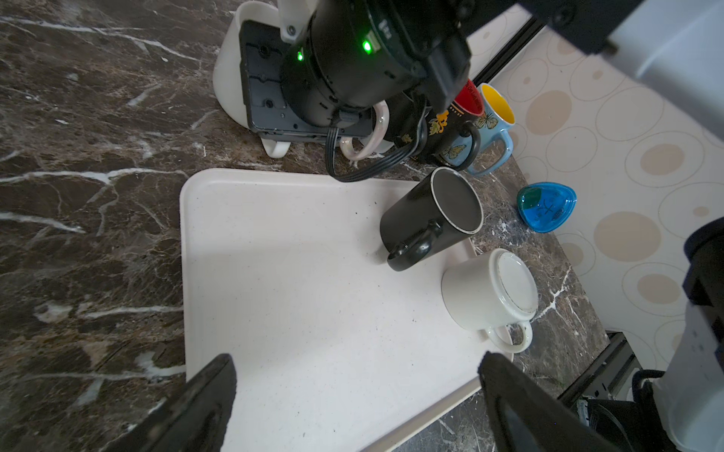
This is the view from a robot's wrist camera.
What's the 3D distance the tray at <355, 358> to the plain white ceramic mug at <488, 286>?
Options: 166 mm | 318 mm
Answer: 166 mm
Roughly how long would you say the black mug at <436, 217> is?
Options: 250 mm | 1044 mm | 511 mm | 122 mm
Answer: 122 mm
Not the length, the width: how wide is the black mug at <436, 217>?
Options: 72 mm | 19 mm | 37 mm
Answer: 72 mm
